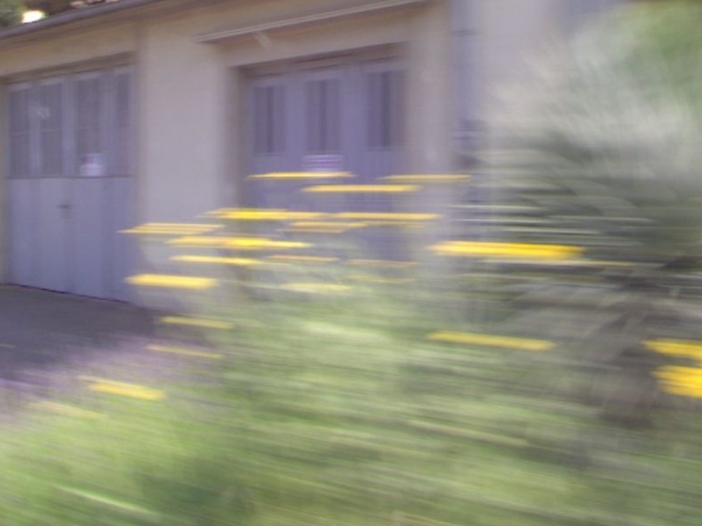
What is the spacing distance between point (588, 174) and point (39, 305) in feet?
32.0

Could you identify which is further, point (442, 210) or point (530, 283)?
point (442, 210)

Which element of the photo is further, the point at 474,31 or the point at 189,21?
the point at 189,21

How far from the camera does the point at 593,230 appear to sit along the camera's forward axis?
111 inches

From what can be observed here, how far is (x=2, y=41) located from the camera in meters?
12.5

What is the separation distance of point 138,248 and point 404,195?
13.9 feet

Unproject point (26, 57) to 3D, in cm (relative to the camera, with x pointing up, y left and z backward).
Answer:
(294, 482, -1274)

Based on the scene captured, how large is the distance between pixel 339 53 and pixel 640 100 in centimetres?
631

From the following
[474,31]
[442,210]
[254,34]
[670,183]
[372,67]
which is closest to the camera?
[670,183]

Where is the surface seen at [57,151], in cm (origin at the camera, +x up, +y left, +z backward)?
(159, 432, -1269)

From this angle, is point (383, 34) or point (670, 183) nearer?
point (670, 183)

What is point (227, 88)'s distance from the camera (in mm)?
9656

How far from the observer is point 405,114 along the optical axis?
26.8 feet

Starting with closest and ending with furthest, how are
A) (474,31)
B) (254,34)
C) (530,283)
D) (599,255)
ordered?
1. (530,283)
2. (599,255)
3. (474,31)
4. (254,34)

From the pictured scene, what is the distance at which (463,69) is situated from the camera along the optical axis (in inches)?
294

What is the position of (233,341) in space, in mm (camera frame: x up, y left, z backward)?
(-740, 1169, -8739)

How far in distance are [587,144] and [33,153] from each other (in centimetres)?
1200

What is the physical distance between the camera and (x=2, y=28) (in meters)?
14.0

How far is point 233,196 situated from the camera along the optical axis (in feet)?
31.8

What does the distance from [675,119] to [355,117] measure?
6.22 meters

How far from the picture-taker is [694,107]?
103 inches

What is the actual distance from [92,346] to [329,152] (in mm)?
2981

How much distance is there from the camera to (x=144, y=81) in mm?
10721
